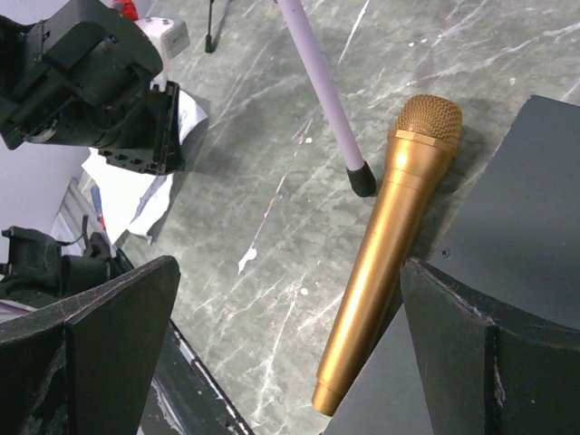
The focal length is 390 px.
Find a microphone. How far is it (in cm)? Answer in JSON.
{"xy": [423, 136], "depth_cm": 25.1}
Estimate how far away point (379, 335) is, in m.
0.284
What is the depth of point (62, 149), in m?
0.730
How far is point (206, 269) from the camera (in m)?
0.439
